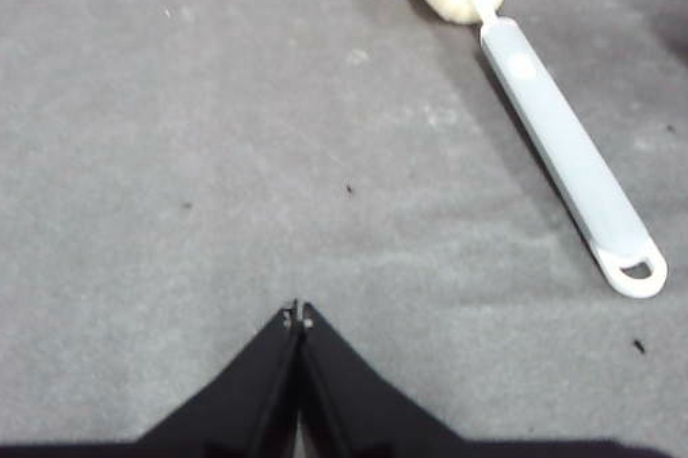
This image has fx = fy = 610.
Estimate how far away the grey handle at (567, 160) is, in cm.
22.7
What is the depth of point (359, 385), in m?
0.09
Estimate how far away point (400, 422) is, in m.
0.08
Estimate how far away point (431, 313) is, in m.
0.22
